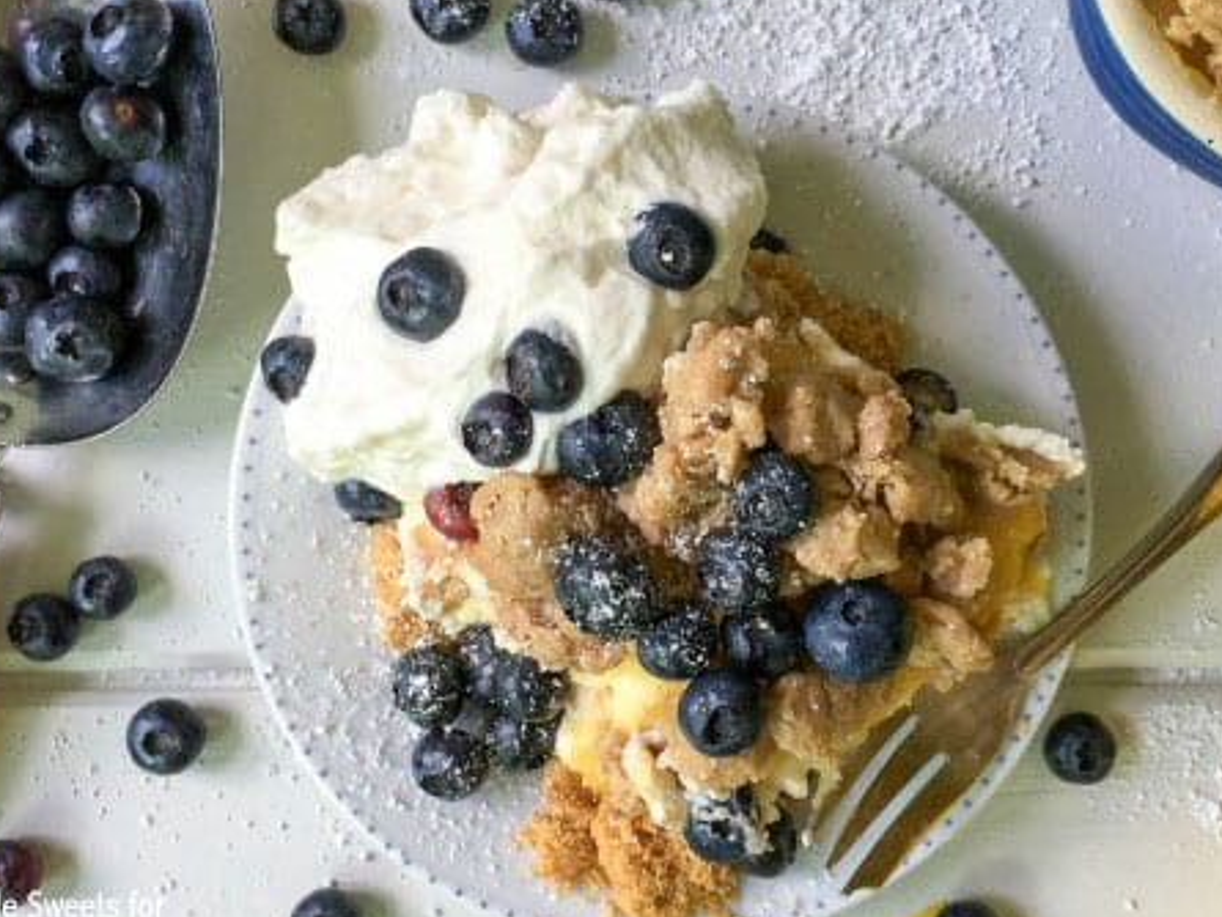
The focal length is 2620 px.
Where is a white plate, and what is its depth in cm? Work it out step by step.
Location: (330, 594)
Endpoints: (306, 759), (1014, 281)
Size in the image = √((1014 - 306)² + (759 - 281)²) = 854 px
Physical size ≈ 16.0 cm
Distance = focal length × physical size / size in the image = 2620 × 16.0 / 854 = 49.1 cm
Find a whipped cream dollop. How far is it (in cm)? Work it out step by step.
Location: (512, 270)
Endpoints: (286, 407), (731, 127)
Size in the image = √((731 - 286)² + (407 - 127)²) = 526 px
Physical size ≈ 9.1 cm
Distance = focal length × physical size / size in the image = 2620 × 9.1 / 526 = 45.3 cm
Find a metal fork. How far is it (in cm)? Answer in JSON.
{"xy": [1003, 685], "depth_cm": 48.8}
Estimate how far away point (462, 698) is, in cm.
48.1
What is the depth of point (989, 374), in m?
0.49
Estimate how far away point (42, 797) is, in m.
0.52
